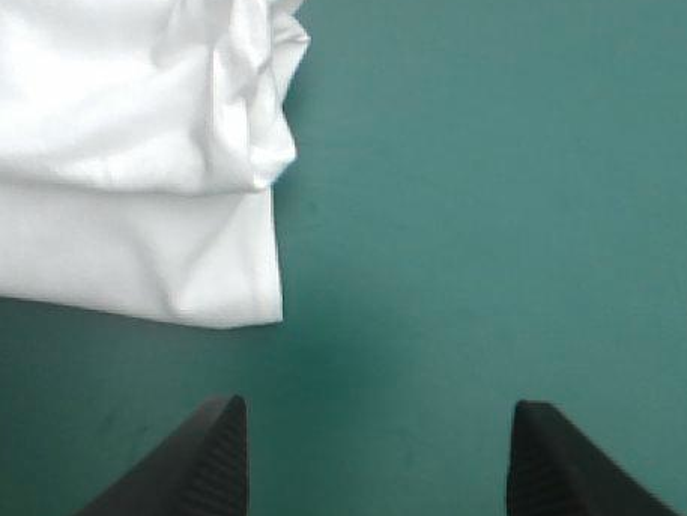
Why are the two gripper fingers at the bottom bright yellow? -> They're not yellow; they're black.
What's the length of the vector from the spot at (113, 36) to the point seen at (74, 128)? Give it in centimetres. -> About 3.2 cm.
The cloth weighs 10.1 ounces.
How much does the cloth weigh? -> The cloth weighs 10.1 ounces.
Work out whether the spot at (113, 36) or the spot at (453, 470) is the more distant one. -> The spot at (453, 470).
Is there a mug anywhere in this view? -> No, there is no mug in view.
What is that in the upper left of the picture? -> It is a piece of white fabric, folded and wrinkled.
